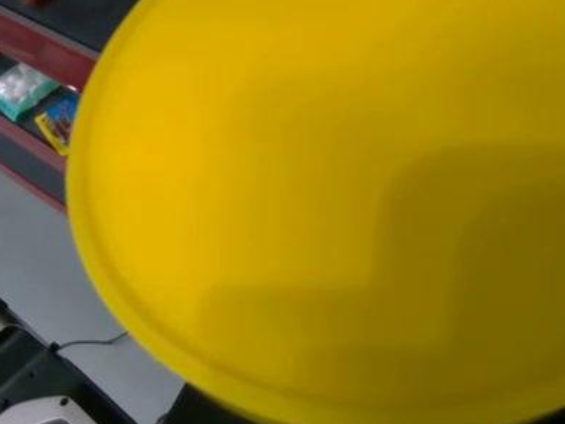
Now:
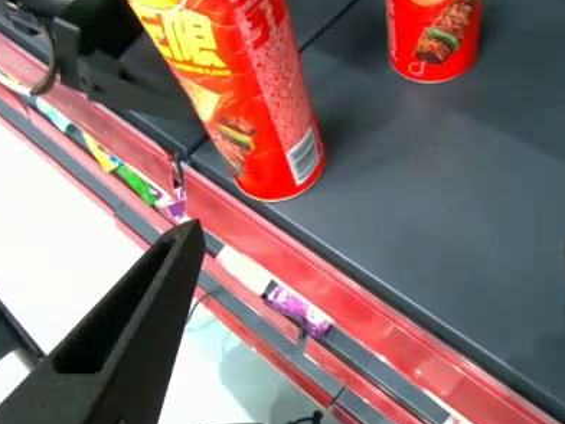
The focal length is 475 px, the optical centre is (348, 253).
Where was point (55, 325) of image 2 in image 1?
hidden
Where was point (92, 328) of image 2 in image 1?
on the gripper
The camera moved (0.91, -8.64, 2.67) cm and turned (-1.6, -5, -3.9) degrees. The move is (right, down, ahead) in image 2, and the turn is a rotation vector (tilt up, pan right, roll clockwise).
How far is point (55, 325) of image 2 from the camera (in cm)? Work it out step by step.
In image 1: hidden, so can't triangulate
Depth by eye ≈ 134.5 cm
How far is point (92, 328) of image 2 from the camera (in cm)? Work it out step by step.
In image 1: it moves with the camera, so can't triangulate
Depth by eye ≈ 8.7 cm
